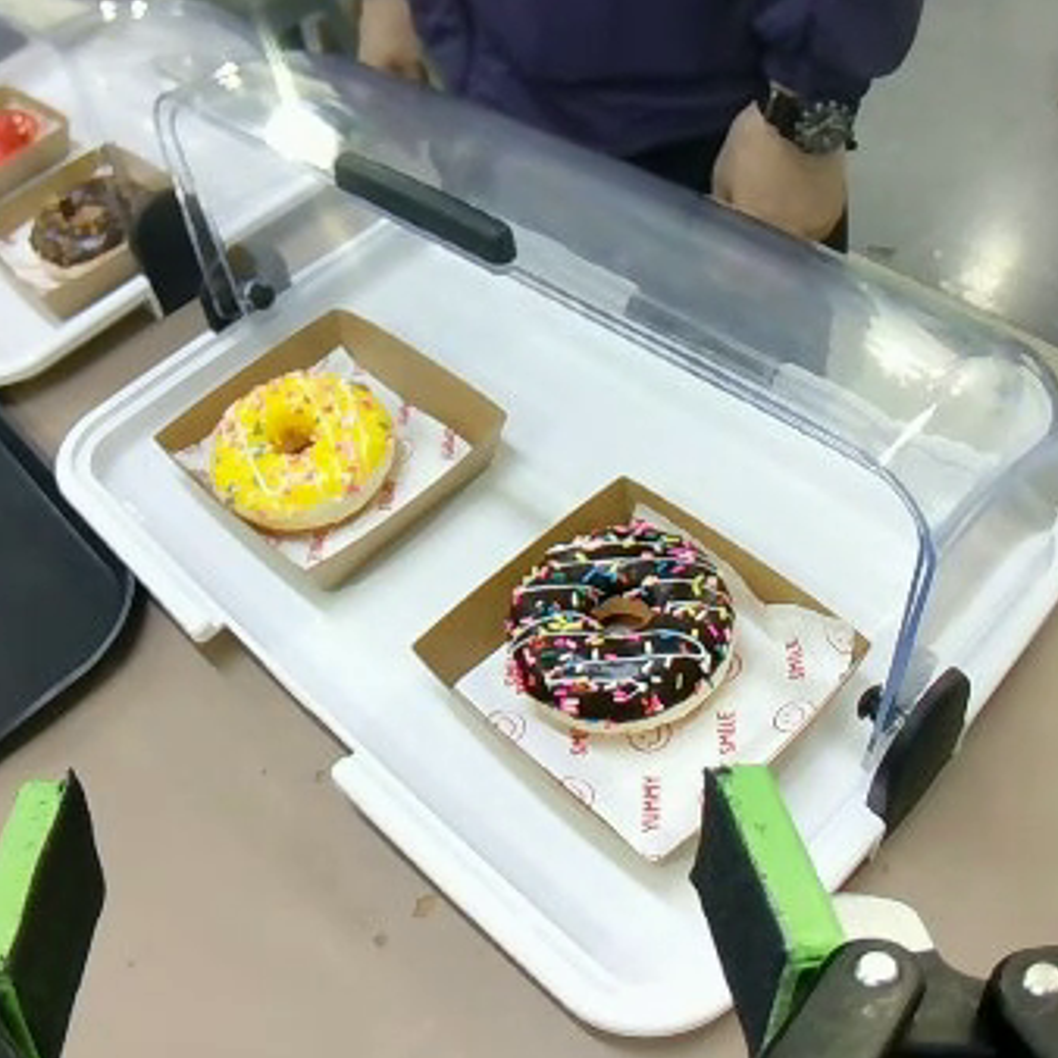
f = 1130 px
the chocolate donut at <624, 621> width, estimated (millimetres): 92
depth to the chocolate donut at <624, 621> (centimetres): 44.3
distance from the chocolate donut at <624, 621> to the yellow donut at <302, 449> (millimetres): 202
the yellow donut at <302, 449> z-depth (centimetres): 56.6
